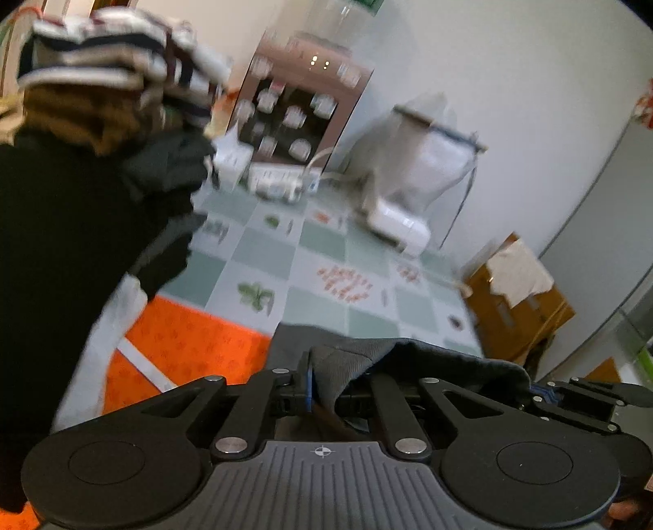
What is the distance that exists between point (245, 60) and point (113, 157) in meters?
0.742

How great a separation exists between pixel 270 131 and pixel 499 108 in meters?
0.741

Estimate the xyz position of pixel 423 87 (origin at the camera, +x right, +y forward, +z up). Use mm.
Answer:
(307, 749, 592)

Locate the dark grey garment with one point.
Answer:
(407,358)

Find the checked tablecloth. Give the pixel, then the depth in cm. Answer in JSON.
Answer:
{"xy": [327, 253], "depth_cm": 56.3}

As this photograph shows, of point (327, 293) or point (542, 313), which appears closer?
point (327, 293)

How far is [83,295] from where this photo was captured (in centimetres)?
18.5

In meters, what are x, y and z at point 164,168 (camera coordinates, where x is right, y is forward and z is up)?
(-0.151, 0.252, 0.111)

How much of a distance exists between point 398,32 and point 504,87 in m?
0.384

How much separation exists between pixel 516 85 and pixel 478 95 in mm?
161

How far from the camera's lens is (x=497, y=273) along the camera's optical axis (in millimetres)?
1020

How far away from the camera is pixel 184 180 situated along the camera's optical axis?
1.041ft

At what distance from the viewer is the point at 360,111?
81.4 cm

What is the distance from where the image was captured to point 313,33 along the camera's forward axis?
564 mm

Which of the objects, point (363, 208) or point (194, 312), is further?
point (363, 208)

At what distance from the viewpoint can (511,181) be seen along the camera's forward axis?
0.920m

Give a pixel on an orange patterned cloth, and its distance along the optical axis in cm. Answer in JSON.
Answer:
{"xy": [183, 346], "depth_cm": 30.9}

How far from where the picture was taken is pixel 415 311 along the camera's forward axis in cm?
54.5

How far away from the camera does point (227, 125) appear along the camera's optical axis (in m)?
0.627

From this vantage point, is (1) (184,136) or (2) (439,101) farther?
(2) (439,101)
